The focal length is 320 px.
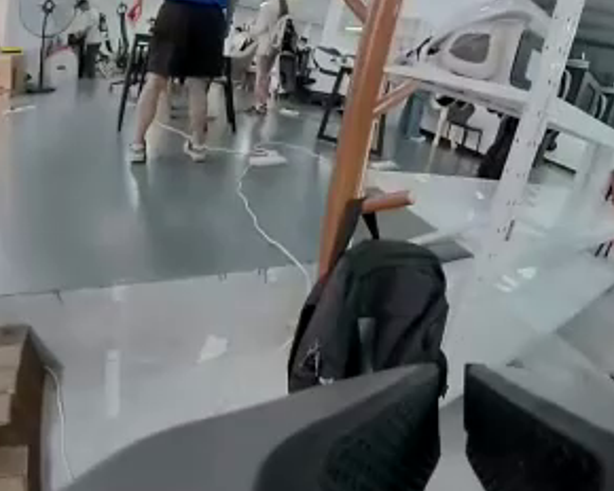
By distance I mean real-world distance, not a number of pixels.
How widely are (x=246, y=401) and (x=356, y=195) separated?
0.949 meters

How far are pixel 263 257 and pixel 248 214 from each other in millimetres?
355

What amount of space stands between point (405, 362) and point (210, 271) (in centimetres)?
87.6

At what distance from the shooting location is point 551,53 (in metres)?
0.376

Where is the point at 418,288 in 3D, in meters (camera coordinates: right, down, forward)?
(0.143, 0.060, 0.407)

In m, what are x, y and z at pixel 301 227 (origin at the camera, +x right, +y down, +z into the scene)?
(-0.026, -0.082, 1.516)

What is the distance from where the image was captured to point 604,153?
5.159 ft

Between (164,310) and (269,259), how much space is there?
1.331 ft

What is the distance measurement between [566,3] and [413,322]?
0.604 meters

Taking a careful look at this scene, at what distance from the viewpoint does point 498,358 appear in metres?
1.004

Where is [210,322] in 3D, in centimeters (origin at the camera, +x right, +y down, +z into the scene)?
(-34.7, 27.0, 120.0)

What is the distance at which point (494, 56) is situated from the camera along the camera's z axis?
0.559 meters

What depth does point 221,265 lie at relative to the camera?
1200mm

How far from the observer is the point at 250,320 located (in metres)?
1.253

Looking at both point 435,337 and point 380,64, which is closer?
point 380,64

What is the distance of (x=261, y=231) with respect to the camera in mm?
1438

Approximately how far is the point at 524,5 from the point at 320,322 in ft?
2.642

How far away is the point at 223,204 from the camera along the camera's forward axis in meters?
1.628

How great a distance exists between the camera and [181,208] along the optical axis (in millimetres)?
1548
